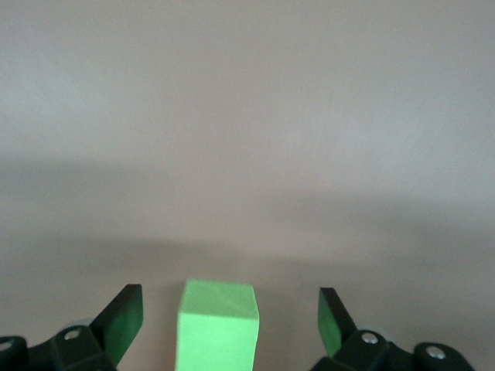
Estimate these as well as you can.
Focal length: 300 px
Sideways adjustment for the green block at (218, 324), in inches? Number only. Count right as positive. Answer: -0.5
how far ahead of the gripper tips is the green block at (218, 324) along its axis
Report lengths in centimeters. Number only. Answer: 5.5
